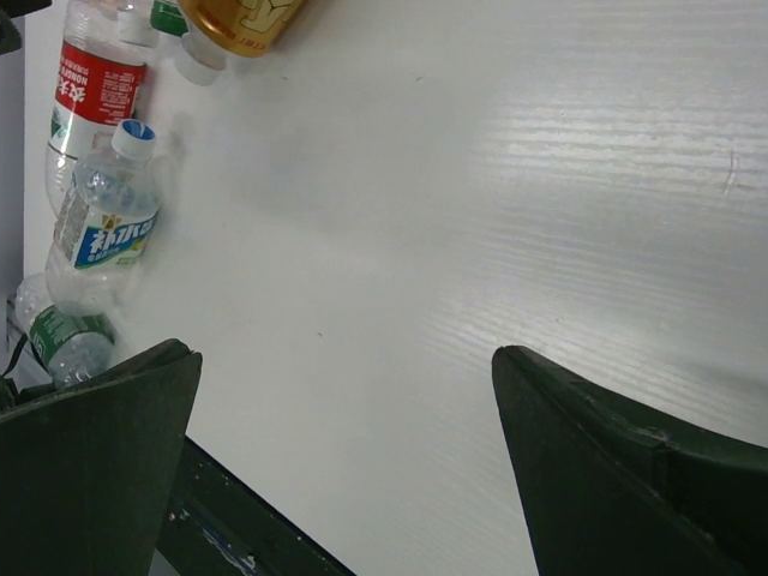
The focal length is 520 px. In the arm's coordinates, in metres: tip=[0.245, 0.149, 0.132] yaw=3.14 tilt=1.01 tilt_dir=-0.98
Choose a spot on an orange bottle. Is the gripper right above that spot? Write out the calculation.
Orange bottle: at (234, 24)
Where the gripper would land: (524, 305)
Offset right in the picture ≈ -0.157 m
Offset up in the picture ≈ 0.154 m
Picture right, in the arm's axes = (cos(yaw), sin(yaw)) = (cos(3.14), sin(3.14)) = (-1.000, 0.002)
Picture up, in the arm's axes = (-sin(yaw), cos(yaw)) = (-0.002, -1.000)
Move = offset right × picture right + offset up × picture up = -0.157 × (-1.000, 0.002) + 0.154 × (-0.002, -1.000) = (0.157, -0.154) m
Target = tip + move = (0.245, 0.149) + (0.157, -0.154) = (0.402, -0.005) m
Distance to move = √(0.157² + (-0.154)²) = 0.220 m
Lined up (within 0.02 m)? 0.220 ≥ 0.02, so no
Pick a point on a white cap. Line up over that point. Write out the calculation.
White cap: at (132, 143)
Where the gripper would land: (524, 305)
Offset right in the picture ≈ -0.297 m
Offset up in the picture ≈ 0.104 m
Picture right, in the arm's axes = (cos(yaw), sin(yaw)) = (cos(3.14), sin(3.14)) = (-1.000, 0.002)
Picture up, in the arm's axes = (-sin(yaw), cos(yaw)) = (-0.002, -1.000)
Move = offset right × picture right + offset up × picture up = -0.297 × (-1.000, 0.002) + 0.104 × (-0.002, -1.000) = (0.297, -0.105) m
Target = tip + move = (0.245, 0.149) + (0.297, -0.105) = (0.542, 0.044) m
Distance to move = √(0.297² + (-0.105)²) = 0.315 m
Already lined up (within 0.02 m)? 0.315 ≥ 0.02, so no
